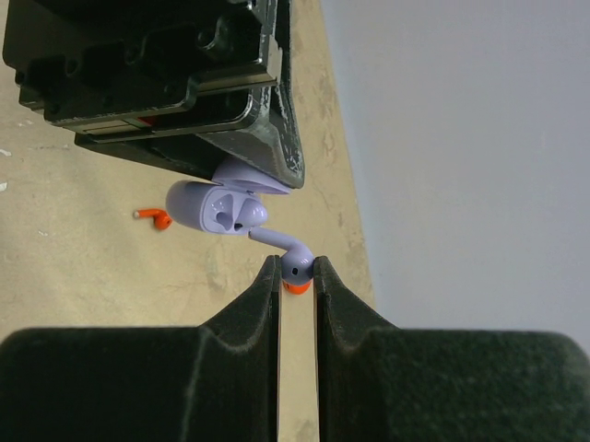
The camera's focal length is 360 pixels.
Please tell me the depth of pixel (74,95) as seen from the camera. (Unit: centimetres) Answer: ~9.6 cm
Can you estimate how far pixel (74,95) is from pixel (403,236) in centimetres? Answer: ~63.0 cm
If I'm looking through this camera, how far away is pixel (563,81) in centimetres? Answer: ~45.7 cm
Next, the distance between pixel (439,301) and pixel (518,180). (Unit: centimetres) Answer: ~27.4 cm
Which one's nearer, pixel (318,268) or pixel (246,121)? Answer: Pixel (246,121)
